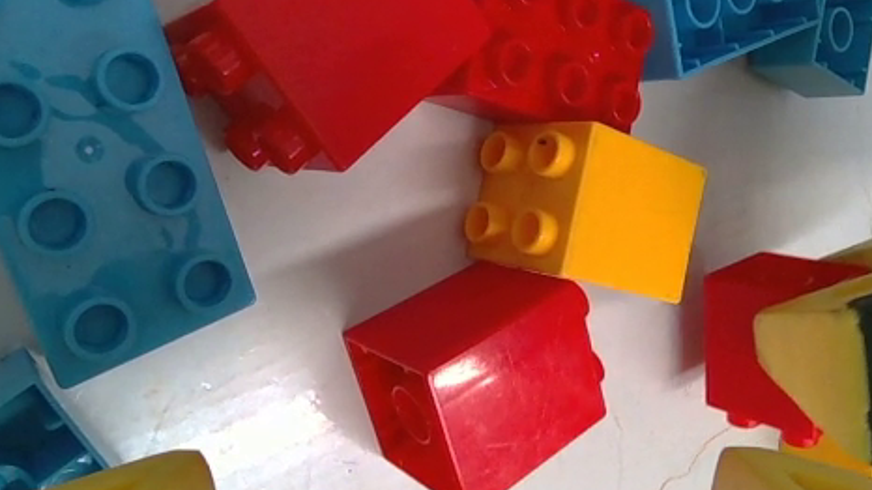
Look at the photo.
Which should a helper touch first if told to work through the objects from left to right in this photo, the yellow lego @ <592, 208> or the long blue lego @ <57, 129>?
the long blue lego
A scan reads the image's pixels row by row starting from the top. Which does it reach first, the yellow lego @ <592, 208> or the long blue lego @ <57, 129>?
the long blue lego
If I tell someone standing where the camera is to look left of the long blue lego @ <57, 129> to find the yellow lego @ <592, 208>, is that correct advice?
no
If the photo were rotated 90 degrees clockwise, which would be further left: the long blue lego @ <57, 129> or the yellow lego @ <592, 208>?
the yellow lego
